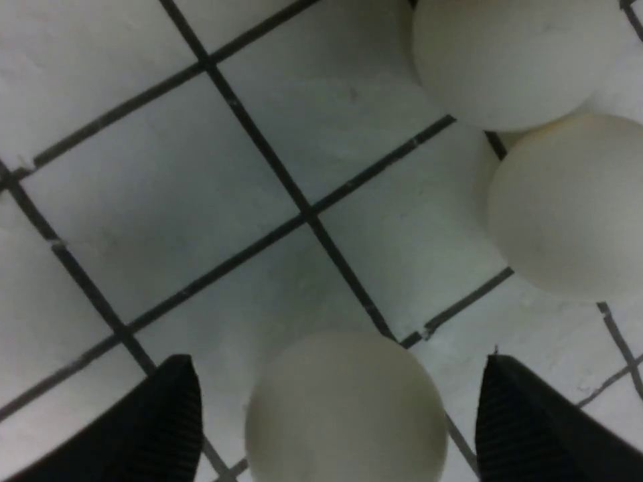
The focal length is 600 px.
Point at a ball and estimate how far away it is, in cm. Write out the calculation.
Position in the image: (592, 219)
Opposite edges: (568, 119), (611, 298)
Span in pixels = sqrt((611 - 568)^2 + (298 - 119)^2) = 184 px
Real span: about 4.1 cm
Distance = focal length * real span / span in pixels = 600 * 4.1 / 184 = 13.4 cm
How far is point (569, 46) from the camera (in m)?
0.117
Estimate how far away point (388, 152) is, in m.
0.147
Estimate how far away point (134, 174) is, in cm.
13.3
